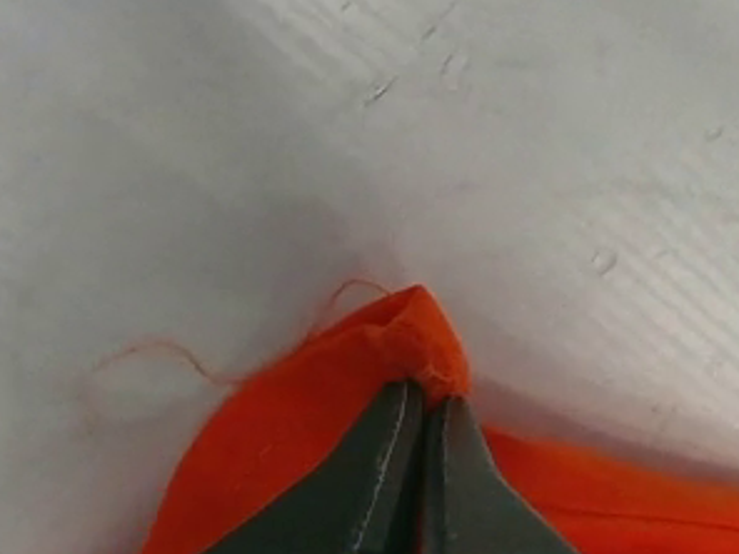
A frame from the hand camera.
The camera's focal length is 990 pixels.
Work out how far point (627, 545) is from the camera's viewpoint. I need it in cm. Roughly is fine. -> That's 19 cm.
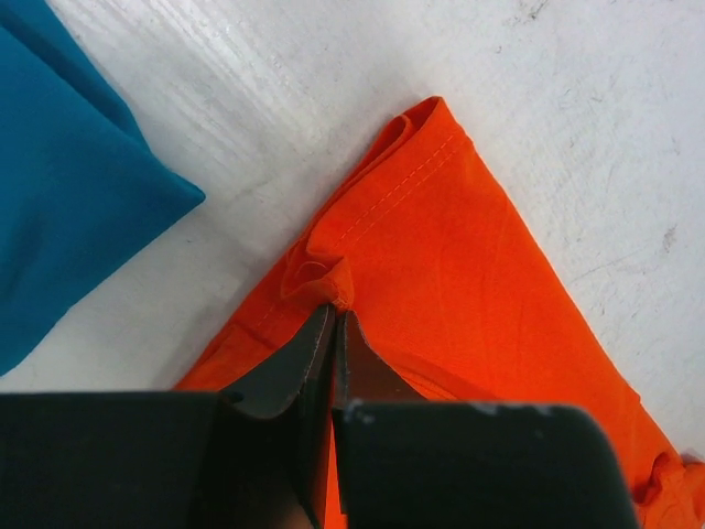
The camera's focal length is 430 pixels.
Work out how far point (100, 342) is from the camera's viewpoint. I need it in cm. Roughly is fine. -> That's 15 cm.
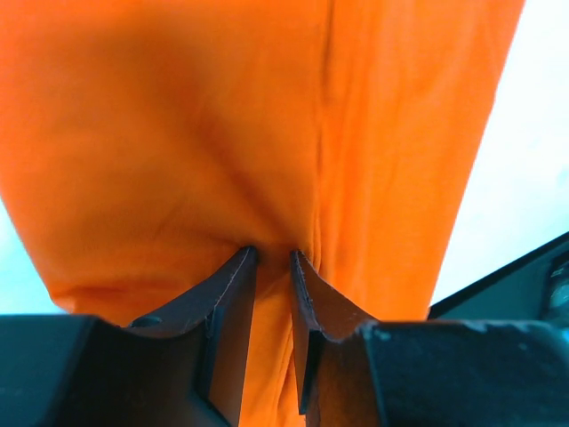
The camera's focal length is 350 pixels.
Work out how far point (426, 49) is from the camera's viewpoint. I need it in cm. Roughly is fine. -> That's 15 cm.
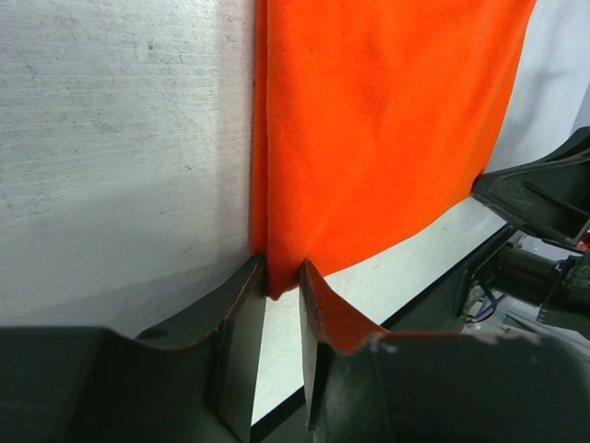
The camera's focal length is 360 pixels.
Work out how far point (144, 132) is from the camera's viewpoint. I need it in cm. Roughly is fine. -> That's 10 cm.
